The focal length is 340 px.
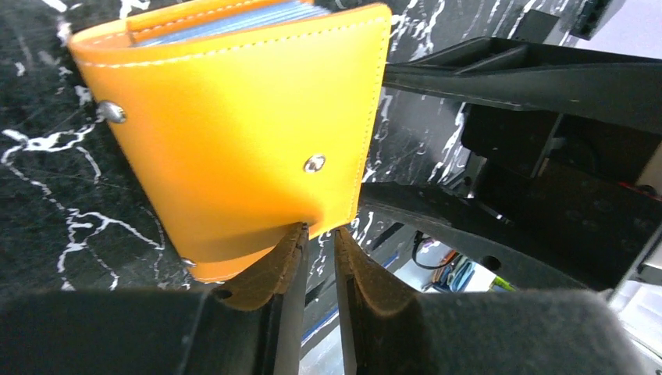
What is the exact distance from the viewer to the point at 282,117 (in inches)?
3.96

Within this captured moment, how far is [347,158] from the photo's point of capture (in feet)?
0.426

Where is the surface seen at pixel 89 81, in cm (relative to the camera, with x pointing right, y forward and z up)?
(-5.4, 7.7, 2.5)

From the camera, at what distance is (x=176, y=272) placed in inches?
5.89

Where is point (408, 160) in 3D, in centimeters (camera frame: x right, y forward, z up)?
(7.0, 28.1, 2.5)

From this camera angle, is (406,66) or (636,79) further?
(406,66)

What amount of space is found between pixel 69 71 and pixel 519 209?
194 mm

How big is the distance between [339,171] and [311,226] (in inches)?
1.25

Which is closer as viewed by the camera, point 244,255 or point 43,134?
point 43,134

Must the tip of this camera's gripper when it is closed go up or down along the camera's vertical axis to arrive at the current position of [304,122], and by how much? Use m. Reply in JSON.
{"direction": "up", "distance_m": 0.039}

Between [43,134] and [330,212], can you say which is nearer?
[43,134]

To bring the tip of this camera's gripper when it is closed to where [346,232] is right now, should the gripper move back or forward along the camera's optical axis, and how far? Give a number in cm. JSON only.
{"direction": "back", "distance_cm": 1.9}

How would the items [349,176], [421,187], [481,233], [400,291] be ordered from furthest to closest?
1. [421,187]
2. [481,233]
3. [349,176]
4. [400,291]

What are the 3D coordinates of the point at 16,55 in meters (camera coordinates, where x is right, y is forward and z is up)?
(-0.066, 0.072, 0.029)

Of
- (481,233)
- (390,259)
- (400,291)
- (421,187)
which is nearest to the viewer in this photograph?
(400,291)

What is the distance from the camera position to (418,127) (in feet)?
0.839

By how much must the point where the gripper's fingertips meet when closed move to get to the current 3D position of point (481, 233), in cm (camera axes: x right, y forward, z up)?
(7.7, 1.2, -0.3)

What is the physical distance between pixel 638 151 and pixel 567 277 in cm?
6.1

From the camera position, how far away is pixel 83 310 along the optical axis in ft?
0.106

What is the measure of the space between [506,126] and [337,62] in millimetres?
119

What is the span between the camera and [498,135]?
0.586ft

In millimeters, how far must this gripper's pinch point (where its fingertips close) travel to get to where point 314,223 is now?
5

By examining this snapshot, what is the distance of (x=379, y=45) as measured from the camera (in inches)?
3.91

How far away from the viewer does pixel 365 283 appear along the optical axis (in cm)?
8.2

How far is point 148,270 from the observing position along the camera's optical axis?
137 millimetres

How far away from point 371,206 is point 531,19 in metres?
0.246

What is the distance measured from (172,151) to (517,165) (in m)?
0.160
